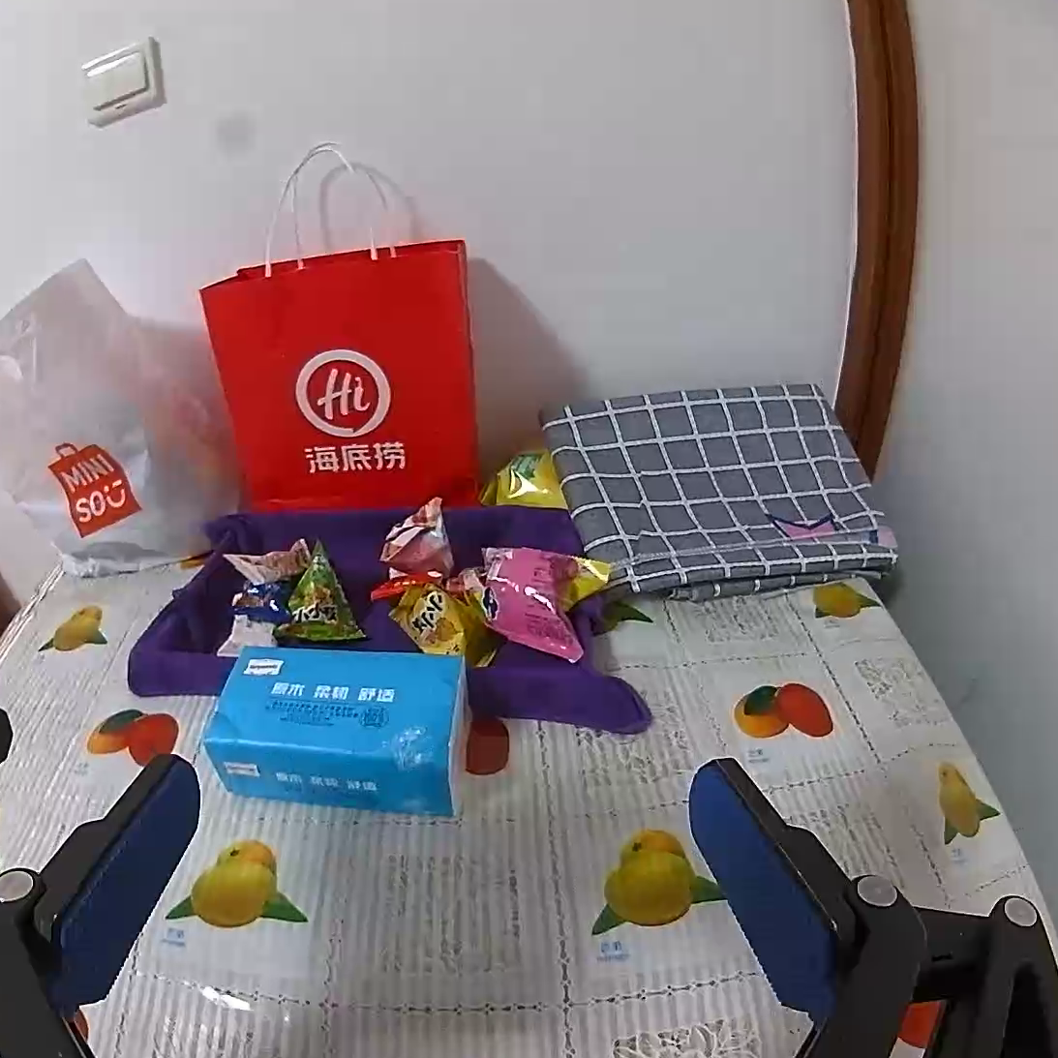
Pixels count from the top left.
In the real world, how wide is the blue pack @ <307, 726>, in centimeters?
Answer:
9.8cm
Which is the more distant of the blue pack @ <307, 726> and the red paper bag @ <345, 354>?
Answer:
the red paper bag
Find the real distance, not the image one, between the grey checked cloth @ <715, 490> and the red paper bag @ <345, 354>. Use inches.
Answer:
14.4in
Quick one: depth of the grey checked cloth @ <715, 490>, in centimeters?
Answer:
53.2cm
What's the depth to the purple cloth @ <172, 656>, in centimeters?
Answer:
42.2cm
